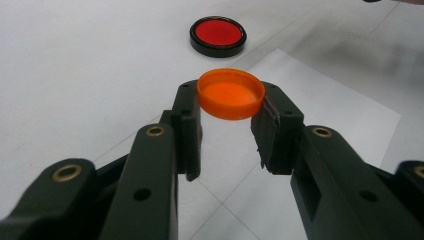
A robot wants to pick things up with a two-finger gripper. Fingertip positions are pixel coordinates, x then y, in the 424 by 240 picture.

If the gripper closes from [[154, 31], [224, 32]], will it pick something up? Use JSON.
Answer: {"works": false, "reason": "finger_hits_object"}

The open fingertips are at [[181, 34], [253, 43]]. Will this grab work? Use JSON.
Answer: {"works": true}

